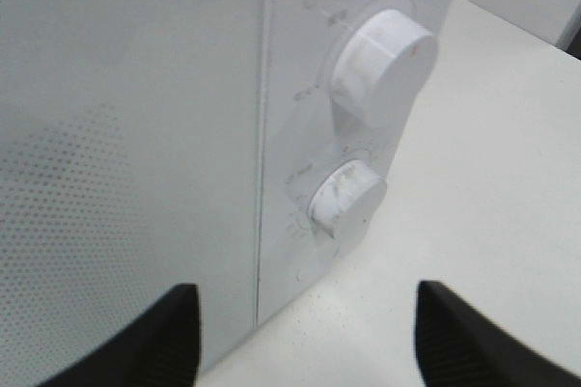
Pointing the fingers straight at the knob at (384, 64) calls for a shift of three centimetres right and six centimetres up.
The axial distance from the jaws to the knob at (384, 64) is seven centimetres.
